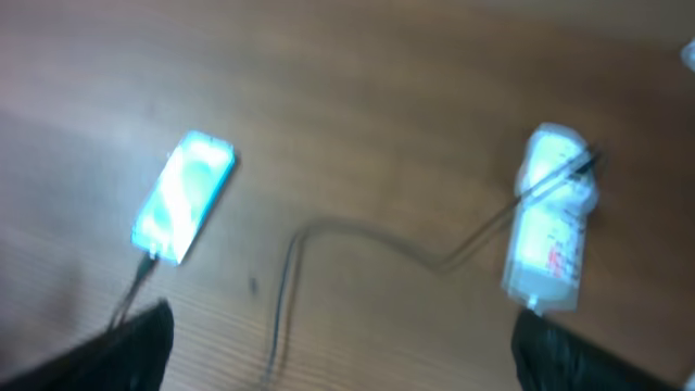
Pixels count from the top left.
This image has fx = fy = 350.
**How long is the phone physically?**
Approximately 0.158 meters

